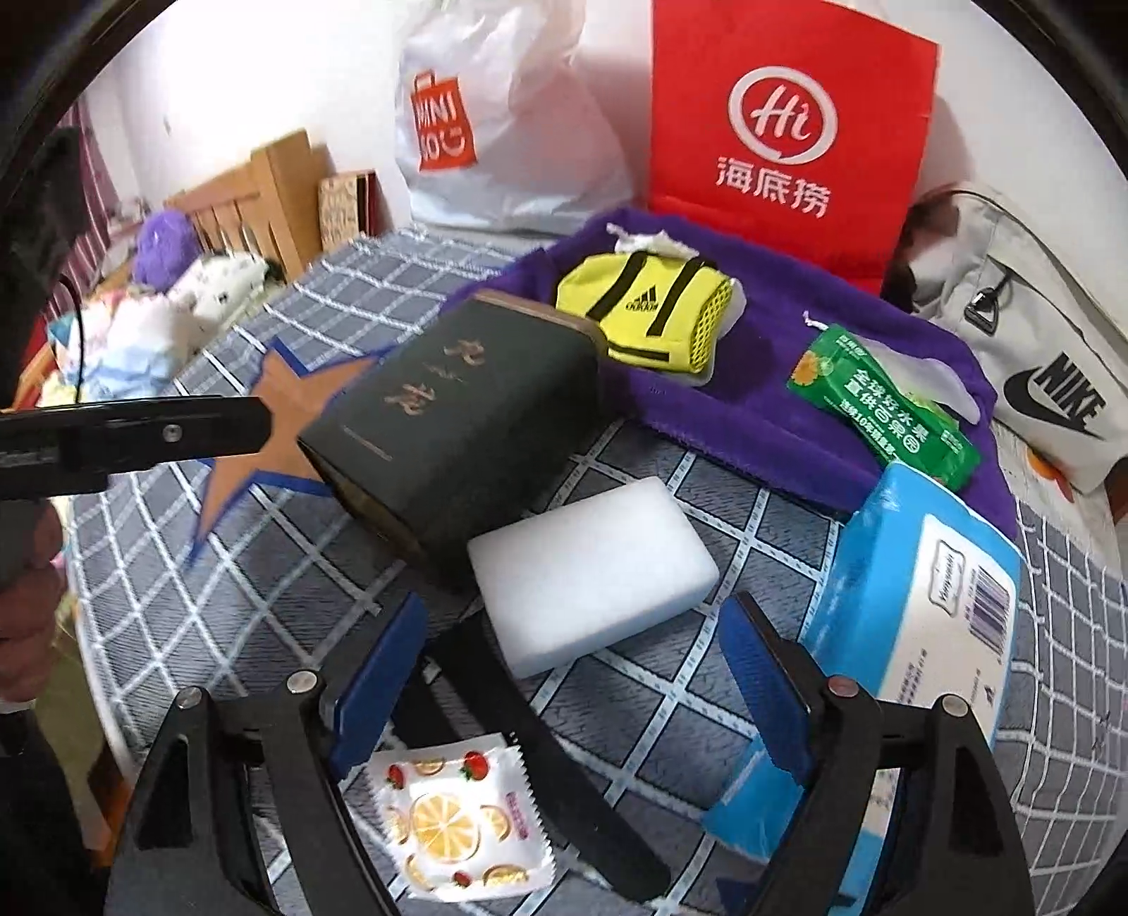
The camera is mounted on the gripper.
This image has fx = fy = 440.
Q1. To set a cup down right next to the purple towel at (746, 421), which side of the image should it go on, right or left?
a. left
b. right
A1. b

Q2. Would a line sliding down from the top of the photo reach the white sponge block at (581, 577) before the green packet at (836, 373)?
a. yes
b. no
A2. b

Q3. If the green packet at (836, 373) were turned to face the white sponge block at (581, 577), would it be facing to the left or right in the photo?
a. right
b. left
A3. b

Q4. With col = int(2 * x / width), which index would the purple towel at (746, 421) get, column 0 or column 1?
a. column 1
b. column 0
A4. a

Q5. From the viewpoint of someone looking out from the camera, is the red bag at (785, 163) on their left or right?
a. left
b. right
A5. b

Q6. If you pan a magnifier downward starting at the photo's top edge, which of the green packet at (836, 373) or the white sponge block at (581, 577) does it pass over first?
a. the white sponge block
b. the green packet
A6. b

